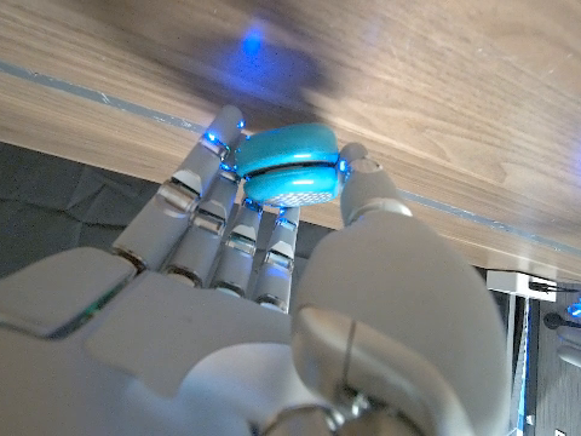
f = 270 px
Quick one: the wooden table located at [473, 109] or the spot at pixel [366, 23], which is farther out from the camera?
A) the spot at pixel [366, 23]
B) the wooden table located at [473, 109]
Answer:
B
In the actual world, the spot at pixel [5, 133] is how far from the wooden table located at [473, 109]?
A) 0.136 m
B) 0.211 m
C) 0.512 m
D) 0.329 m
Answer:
C
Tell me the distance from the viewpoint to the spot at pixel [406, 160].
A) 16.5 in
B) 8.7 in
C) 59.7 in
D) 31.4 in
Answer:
B
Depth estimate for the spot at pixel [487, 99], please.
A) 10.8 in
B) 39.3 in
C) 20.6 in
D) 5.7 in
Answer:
D
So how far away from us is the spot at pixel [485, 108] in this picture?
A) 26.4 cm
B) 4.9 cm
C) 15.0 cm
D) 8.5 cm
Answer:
C
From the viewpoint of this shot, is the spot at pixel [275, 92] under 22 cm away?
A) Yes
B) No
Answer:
A
